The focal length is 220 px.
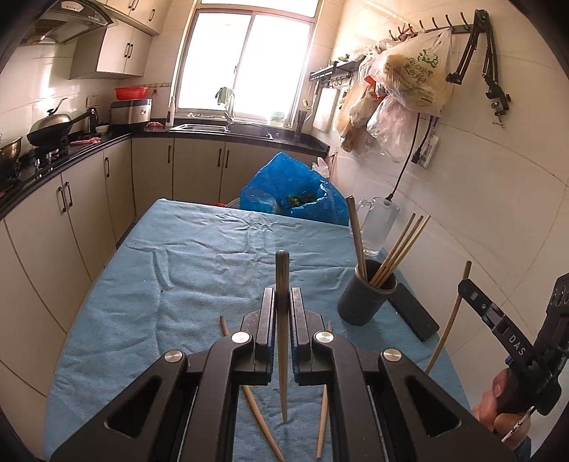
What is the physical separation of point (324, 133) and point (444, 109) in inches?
46.26

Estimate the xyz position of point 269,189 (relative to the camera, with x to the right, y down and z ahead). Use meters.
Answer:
(-0.053, -0.192, 0.850)

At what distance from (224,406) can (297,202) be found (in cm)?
92.3

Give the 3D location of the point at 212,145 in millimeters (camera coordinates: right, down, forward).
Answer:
(-479, -627, 1337)

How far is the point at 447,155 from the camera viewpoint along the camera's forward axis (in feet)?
1.63

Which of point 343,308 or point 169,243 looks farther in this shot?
point 169,243

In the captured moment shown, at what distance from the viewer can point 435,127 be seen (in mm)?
531

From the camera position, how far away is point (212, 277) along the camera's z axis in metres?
0.40

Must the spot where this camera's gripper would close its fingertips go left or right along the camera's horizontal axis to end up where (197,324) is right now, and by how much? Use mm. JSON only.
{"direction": "left", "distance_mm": 132}

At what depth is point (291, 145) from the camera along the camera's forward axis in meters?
1.43

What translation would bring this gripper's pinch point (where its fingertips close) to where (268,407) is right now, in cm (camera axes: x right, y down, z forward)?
(-1.8, 18.4, 8.9)

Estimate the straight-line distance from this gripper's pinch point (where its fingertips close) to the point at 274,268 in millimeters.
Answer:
330

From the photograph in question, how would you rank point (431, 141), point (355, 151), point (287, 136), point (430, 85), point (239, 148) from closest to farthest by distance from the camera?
point (430, 85)
point (431, 141)
point (355, 151)
point (239, 148)
point (287, 136)

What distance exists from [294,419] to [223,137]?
149.5 cm

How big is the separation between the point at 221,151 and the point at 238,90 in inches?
32.16

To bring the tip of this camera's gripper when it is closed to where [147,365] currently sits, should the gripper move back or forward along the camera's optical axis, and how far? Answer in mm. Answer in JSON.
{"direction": "forward", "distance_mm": 87}

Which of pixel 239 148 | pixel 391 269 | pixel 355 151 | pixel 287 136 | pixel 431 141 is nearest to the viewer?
pixel 391 269

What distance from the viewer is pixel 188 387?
6.1cm

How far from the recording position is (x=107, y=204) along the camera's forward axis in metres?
1.05

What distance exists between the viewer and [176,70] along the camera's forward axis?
136.2 cm

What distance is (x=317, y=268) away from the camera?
1.601 feet

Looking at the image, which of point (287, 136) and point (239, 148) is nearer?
point (239, 148)

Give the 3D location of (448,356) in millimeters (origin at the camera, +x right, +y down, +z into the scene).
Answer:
(359, 258, 318)

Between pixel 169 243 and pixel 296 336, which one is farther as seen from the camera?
pixel 169 243

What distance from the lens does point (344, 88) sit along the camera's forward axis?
1179 mm

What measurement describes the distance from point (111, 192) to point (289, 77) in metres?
1.76

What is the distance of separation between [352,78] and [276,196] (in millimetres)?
969
